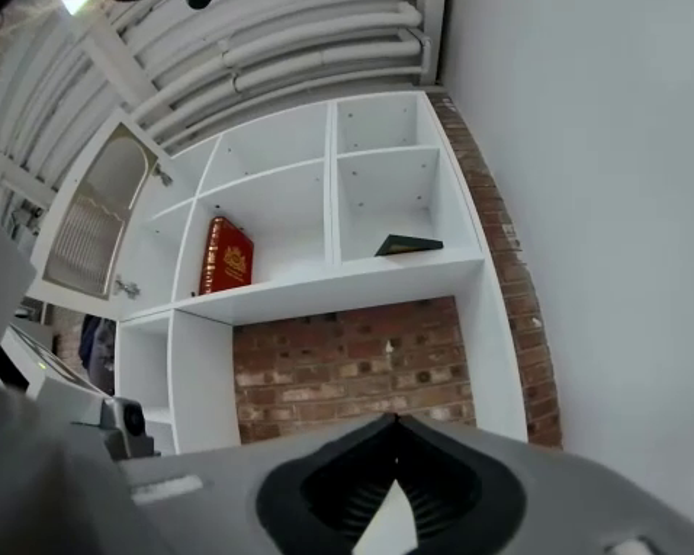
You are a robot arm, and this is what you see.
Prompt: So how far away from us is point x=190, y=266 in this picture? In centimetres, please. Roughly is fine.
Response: roughly 57 cm

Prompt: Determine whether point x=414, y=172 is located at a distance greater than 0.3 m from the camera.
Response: yes

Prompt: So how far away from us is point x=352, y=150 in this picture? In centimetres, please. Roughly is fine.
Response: roughly 85 cm

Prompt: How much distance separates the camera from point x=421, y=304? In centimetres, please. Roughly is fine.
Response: roughly 67 cm

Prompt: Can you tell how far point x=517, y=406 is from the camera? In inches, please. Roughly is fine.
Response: roughly 11 in

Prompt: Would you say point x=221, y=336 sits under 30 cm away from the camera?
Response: no

